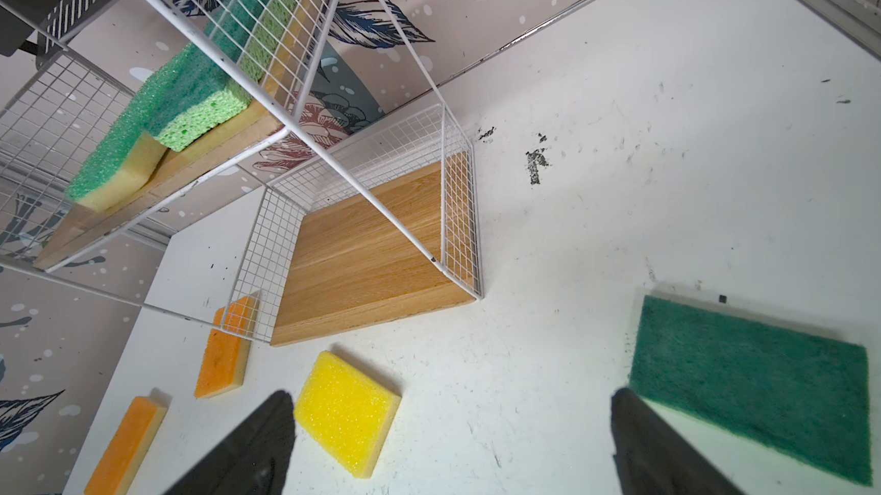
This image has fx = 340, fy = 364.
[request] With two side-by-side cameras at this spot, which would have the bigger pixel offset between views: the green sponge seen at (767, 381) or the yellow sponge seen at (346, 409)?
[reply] the green sponge
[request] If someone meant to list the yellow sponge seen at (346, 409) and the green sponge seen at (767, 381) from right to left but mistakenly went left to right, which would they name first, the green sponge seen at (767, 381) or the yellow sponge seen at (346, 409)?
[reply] the yellow sponge
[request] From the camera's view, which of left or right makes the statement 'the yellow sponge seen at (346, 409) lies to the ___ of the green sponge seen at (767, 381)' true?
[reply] left
